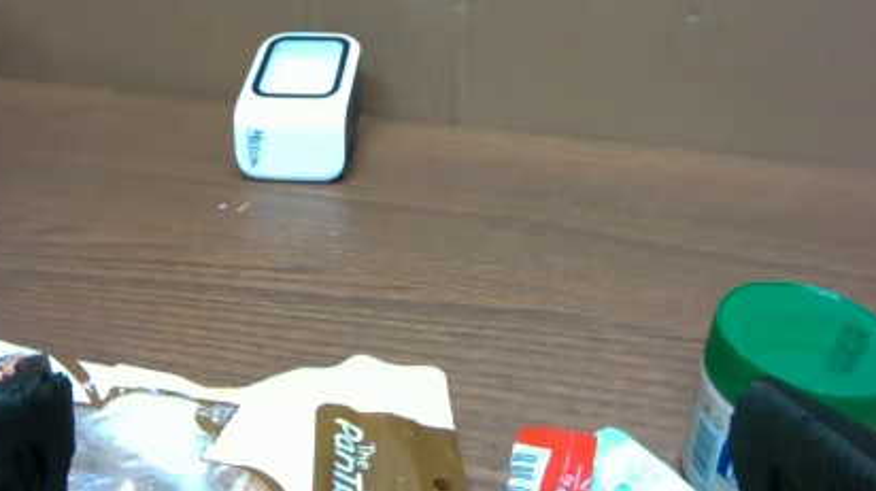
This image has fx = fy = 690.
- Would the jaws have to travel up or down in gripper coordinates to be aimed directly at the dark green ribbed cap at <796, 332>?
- Shift down.
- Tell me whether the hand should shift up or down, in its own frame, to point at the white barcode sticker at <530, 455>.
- You'd move down.
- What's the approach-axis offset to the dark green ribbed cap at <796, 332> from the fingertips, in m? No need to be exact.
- It's 0.13 m.
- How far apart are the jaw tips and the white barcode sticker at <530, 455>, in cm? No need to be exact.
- Close to 20 cm.
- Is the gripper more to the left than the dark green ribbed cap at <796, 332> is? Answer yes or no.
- yes
